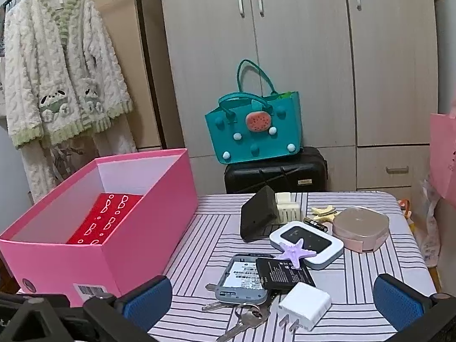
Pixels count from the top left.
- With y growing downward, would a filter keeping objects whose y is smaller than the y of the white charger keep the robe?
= yes
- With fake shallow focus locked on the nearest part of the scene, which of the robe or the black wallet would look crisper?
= the black wallet
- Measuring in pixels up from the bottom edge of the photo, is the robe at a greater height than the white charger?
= yes
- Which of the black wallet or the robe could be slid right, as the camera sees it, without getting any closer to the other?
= the black wallet
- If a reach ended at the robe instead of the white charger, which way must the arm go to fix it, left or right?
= right
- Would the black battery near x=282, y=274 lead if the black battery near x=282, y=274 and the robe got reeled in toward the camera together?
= yes
